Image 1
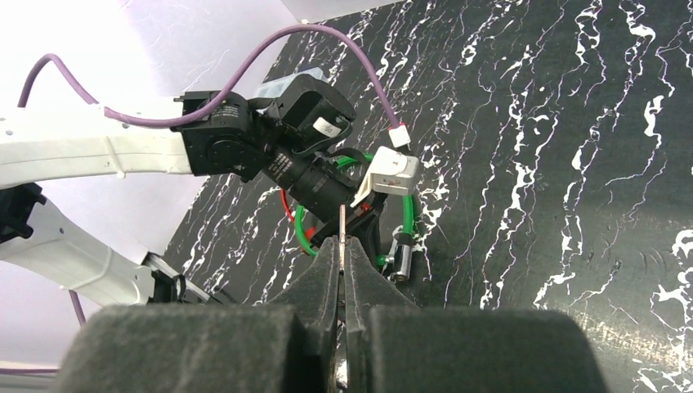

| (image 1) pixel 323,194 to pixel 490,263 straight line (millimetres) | 203 |
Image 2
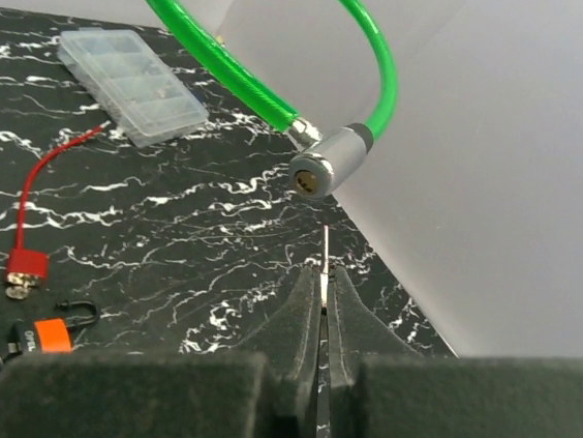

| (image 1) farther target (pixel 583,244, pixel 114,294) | pixel 114,294 |
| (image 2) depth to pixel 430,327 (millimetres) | 806 |
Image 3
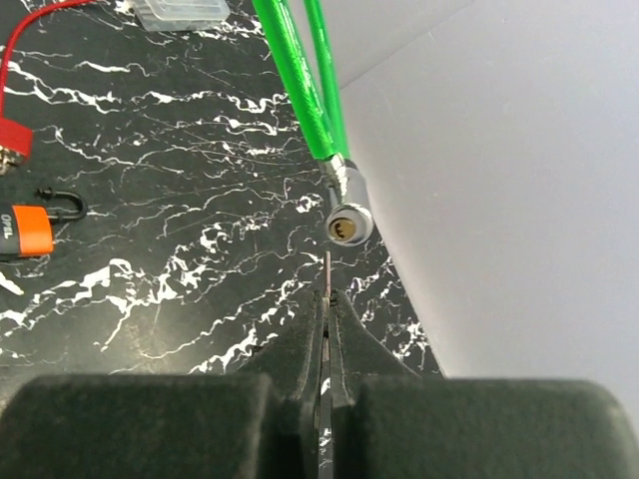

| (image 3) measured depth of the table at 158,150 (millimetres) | 512 |
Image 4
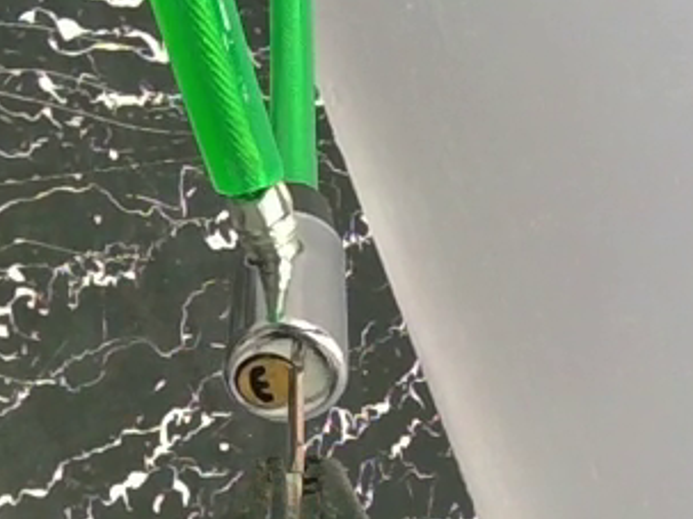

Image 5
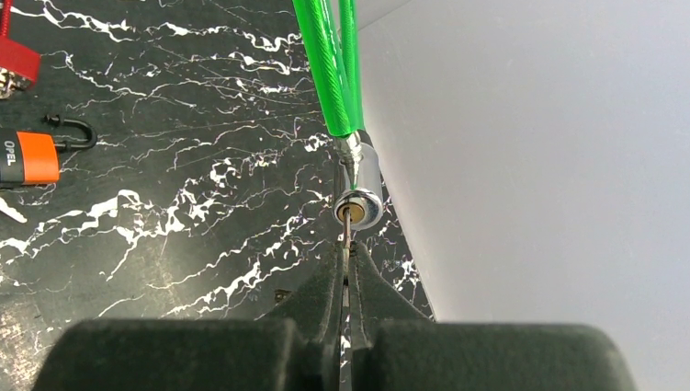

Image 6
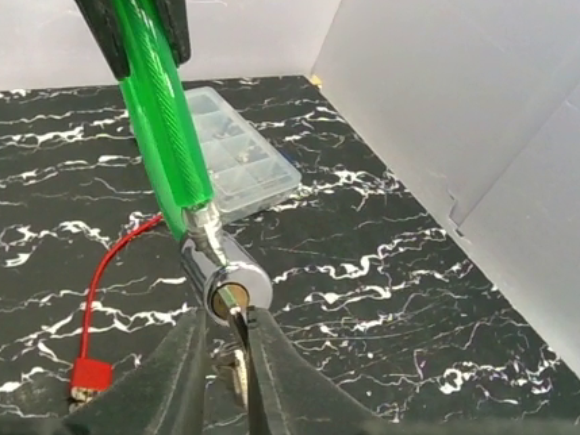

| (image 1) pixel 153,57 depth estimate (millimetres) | 771 |
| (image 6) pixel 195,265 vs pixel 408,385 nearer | pixel 195,265 |
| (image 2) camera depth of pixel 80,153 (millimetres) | 618 |
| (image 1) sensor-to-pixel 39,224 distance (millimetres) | 367 |
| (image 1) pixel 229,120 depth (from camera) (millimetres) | 327 |
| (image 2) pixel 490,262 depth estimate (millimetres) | 744 |
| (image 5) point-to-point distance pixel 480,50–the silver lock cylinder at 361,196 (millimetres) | 611 |
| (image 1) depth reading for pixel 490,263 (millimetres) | 399 |
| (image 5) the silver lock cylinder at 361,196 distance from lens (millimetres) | 163 |
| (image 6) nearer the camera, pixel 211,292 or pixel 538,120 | pixel 211,292 |
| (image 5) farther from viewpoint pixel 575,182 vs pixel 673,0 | pixel 575,182 |
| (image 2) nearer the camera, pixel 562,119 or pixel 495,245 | pixel 562,119 |
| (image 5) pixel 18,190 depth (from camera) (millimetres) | 332 |
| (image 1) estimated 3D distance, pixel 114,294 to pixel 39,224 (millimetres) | 136 |
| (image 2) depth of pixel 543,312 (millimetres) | 705 |
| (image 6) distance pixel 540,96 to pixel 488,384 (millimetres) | 353 |
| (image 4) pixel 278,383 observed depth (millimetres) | 169 |
